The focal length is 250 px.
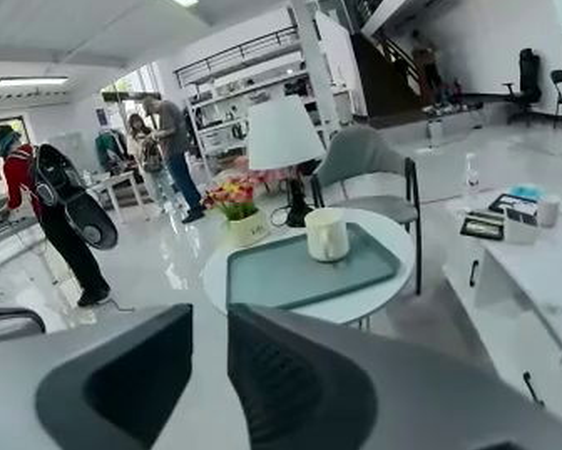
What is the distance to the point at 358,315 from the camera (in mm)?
428

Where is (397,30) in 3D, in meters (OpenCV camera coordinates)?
(2.835, -4.043, 4.648)

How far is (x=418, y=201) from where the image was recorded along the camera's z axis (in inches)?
46.30

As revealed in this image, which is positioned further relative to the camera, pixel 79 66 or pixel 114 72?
pixel 114 72

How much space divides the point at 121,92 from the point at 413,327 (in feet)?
17.629

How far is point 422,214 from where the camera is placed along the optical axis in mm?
2011

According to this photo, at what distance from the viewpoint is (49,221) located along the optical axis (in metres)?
1.344

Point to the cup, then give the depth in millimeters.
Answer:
[328, 233], 526 millimeters

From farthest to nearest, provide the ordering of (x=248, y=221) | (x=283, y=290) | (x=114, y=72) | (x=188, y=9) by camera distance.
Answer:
(x=114, y=72) > (x=188, y=9) > (x=248, y=221) > (x=283, y=290)

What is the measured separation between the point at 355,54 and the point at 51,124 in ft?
21.074

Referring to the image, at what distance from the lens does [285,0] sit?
120.65 inches

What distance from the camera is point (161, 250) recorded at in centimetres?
234.0

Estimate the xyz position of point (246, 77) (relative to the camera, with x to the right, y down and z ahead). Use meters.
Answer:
(-0.448, -2.308, 3.573)

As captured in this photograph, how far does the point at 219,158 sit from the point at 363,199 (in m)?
3.044

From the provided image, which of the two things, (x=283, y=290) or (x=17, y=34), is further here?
(x=17, y=34)

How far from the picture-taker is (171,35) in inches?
127.89

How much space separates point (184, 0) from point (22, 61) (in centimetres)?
228.7

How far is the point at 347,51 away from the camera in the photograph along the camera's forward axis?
15.357 feet
